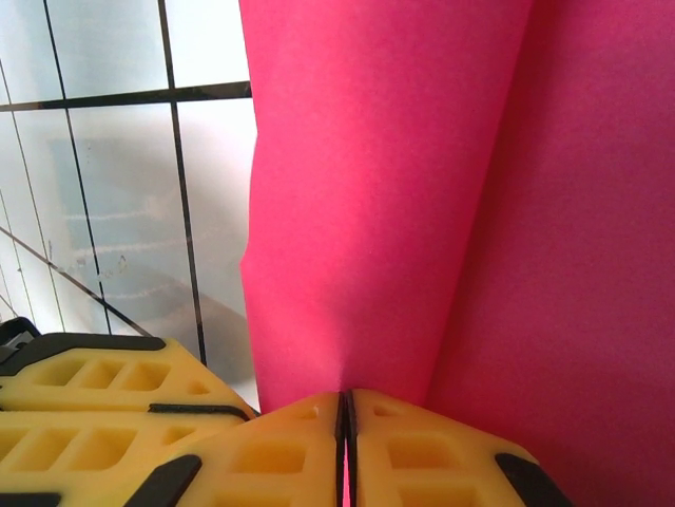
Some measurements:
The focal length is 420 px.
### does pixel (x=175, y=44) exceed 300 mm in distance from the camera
nope

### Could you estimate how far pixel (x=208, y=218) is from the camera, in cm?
about 12.9 cm

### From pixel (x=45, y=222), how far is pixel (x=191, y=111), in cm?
about 20.3 cm

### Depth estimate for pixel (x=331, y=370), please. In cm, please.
about 9.0 cm

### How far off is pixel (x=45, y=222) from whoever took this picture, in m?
about 0.263 m

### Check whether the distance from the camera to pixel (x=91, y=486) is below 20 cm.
yep

